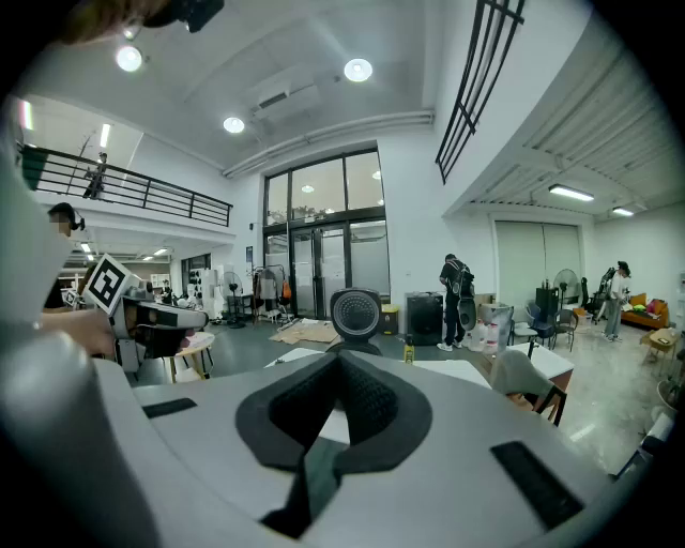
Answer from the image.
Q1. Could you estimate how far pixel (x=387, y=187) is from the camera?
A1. 3.264 meters, roughly.

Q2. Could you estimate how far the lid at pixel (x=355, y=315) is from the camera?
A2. 0.806 meters, roughly.

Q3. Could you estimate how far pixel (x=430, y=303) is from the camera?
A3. 2.366 meters, roughly.

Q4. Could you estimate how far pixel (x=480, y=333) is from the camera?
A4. 1.997 meters, roughly.

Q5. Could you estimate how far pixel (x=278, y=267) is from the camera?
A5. 3.949 meters, roughly.

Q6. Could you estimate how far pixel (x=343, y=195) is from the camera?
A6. 3.778 meters, roughly.

